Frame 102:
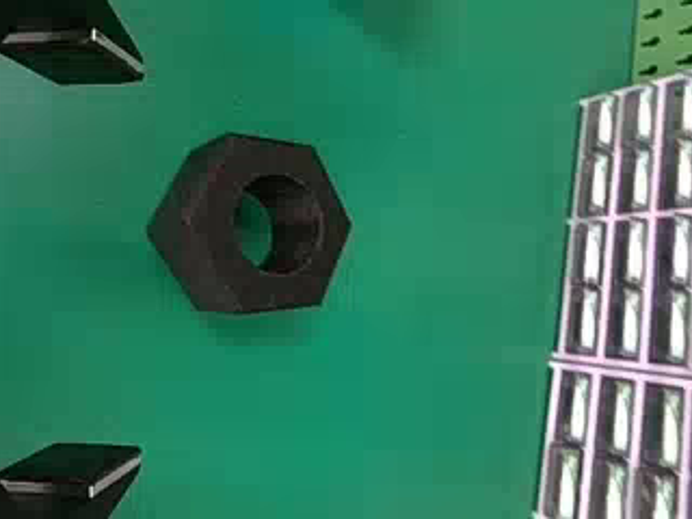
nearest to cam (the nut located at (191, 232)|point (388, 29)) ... the nut located at (191, 232)
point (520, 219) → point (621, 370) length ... 185 mm
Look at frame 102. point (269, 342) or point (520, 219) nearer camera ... point (269, 342)
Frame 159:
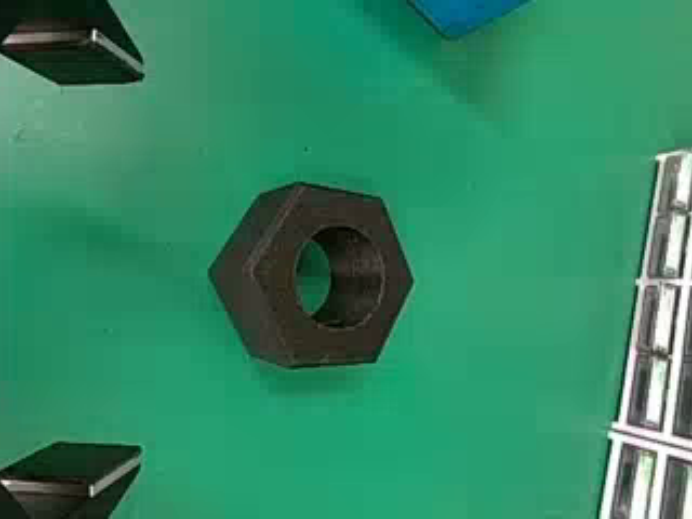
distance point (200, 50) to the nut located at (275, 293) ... 131 mm
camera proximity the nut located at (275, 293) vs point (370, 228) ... the nut located at (275, 293)
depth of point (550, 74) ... 413 mm
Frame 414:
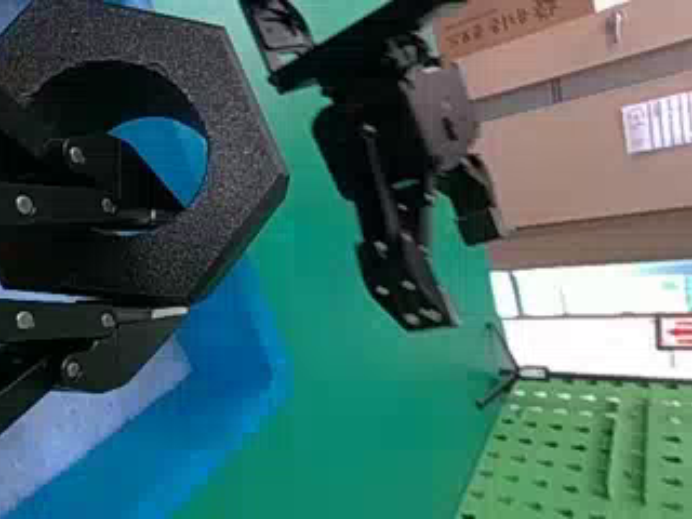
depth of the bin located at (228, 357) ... 376 mm
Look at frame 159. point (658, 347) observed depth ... 454 mm
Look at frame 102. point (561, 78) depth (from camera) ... 540 mm
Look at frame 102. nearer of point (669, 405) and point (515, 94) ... point (669, 405)
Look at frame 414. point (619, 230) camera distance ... 2101 mm
